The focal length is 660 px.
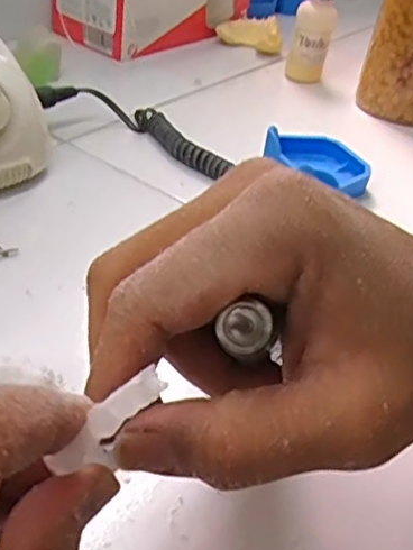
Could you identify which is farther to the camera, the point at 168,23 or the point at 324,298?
the point at 168,23

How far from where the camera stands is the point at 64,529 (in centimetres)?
14.9

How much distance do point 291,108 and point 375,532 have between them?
18.28 inches

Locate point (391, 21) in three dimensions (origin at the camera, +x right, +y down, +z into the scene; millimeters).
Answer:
(154, -212, 569)

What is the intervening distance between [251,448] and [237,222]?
58 mm

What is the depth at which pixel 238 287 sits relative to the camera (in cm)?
17.1

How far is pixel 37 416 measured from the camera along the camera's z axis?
0.425 ft

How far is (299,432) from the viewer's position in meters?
0.167

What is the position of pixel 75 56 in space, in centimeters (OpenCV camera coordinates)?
(-12.7, -21.2, 64.1)

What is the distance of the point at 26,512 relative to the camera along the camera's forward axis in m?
0.150

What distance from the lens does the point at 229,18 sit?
0.711 meters

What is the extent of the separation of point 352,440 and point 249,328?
0.039 m

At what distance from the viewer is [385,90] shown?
0.588 m

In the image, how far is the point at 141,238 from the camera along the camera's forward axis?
7.80 inches

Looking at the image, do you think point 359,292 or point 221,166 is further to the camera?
point 221,166

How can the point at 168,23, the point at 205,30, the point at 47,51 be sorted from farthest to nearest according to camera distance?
the point at 205,30, the point at 168,23, the point at 47,51

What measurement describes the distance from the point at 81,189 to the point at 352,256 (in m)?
0.304

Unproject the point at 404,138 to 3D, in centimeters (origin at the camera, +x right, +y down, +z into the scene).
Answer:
(16.9, -11.6, 57.7)

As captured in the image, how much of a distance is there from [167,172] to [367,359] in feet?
1.060

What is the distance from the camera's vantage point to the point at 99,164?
473mm

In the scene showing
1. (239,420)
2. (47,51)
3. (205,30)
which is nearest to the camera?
(239,420)

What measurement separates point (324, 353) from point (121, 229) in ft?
0.808
